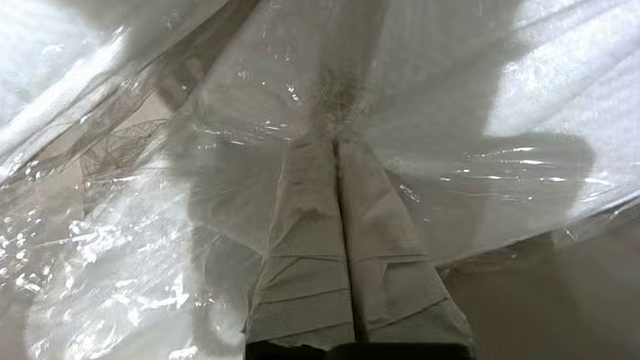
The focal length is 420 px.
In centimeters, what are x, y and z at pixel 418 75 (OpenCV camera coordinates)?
(3.7, -3.9, 15.5)

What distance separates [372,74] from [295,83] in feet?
0.093

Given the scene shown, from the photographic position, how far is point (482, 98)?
0.160 meters

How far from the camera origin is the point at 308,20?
0.480 ft

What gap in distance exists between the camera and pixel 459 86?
0.530ft

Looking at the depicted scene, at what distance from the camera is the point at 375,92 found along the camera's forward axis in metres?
0.155

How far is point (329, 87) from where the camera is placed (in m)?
0.154

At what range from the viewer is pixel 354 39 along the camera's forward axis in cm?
14.6

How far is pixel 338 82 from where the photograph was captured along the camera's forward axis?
15.3 cm

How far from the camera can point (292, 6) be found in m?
0.145

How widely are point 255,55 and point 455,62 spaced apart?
7.5 centimetres

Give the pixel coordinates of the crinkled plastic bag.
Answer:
(95, 205)

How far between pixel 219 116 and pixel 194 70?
0.021 metres

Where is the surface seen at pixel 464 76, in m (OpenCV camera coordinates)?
(0.055, -0.040, 0.161)
